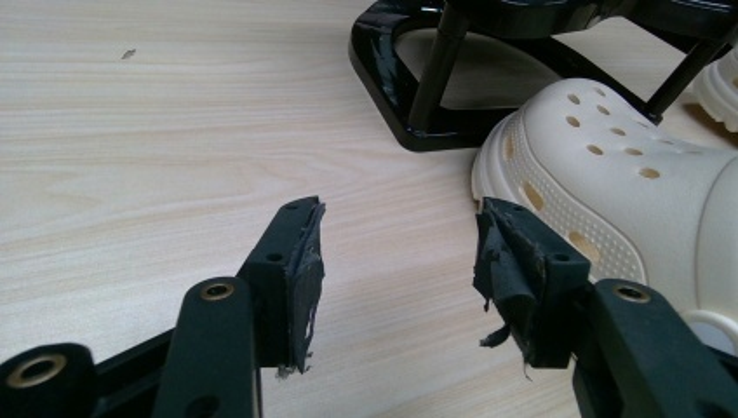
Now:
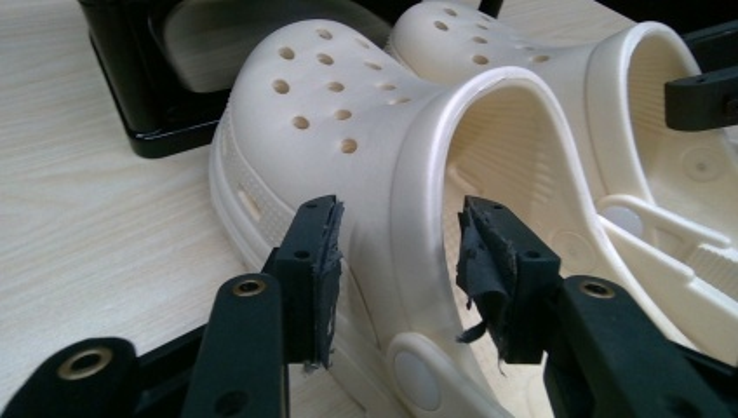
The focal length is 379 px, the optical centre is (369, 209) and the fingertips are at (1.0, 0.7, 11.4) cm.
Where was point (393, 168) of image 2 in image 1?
[706, 194]
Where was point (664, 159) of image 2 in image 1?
out of view
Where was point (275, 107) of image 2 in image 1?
[571, 134]
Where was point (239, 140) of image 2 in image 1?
[535, 151]
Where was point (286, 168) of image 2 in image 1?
[585, 177]
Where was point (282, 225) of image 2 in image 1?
[570, 218]
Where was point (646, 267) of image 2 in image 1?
out of view
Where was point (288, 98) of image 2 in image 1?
[580, 131]
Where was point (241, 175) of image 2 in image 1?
[531, 175]
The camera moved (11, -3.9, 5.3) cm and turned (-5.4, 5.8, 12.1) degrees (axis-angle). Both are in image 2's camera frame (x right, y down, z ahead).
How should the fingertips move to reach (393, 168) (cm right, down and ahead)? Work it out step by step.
Match in image 1: (706, 194)
Lens distortion: small
With the camera's turn undone = (706, 194) rotated by (5.4, -5.8, -12.1) degrees = (634, 98)
Shift in x = 634 − 393 = 241 px
Pixels from centre = 634 − 369 = 265 px
Depth = (focal length × move right − pixels from centre × move ahead) / shift = (379 × 11 − 265 × 5.3) / 241 = (4169 − 1404.5) / 241 = 2764.5 / 241 = 11.5 cm
Right of the camera = (x − centre x) × depth / focal length = (393 − 369) × 11.5 / 379 = 0.7 cm
Down from the camera = (y − centre y) × depth / focal length = (168 − 209) × 11.5 / 379 = -1.2 cm
From the fingertips = (right, down, depth) − fingertips = (0.7, -1.2, 11.5) − (1.0, 0.7, 11.4) = (-0.3, -1.9, 0.1) cm
Would the fingertips close on that exact spot? no
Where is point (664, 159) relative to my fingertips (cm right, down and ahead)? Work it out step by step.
Match in image 1: out of view, so can't triangulate
Depth by eye ≈ 18.6 cm
Right of the camera = (x − centre x) × depth / focal length = (664 − 369) × 18.6 / 379 = 14.5 cm
Down from the camera = (y − centre y) × depth / focal length = (159 − 209) × 18.6 / 379 = -2.5 cm
From the fingertips = (right, down, depth) − fingertips = (14.5, -2.5, 18.6) − (1.0, 0.7, 11.4) = (13.5, -3.2, 7.2) cm
Would the fingertips close on that exact spot? no
